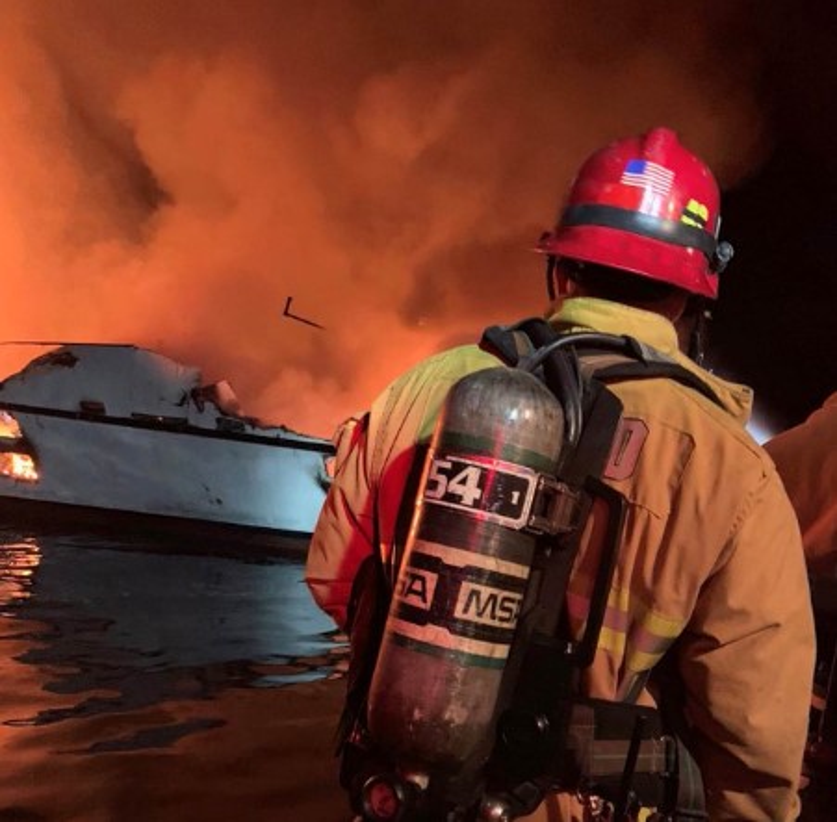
In this photo, does the american flag decal on helmet at (648, 177) lie less than 90 centimeters from the point the shot was taken from?
A) Yes
B) No
=> B)
camera to the helmet chin strap at (698, 329) distance pls
A) 141 centimeters
B) 225 centimeters
=> B)
How much distance separates the camera from the spot at pixel (448, 702)?
A) 171 centimeters
B) 55 centimeters
C) 97 centimeters
=> A)
Tell me the distance from the camera to the red helmet at (644, 214).
A) 126 centimeters
B) 207 centimeters
C) 340 centimeters
D) 77 centimeters
=> B)
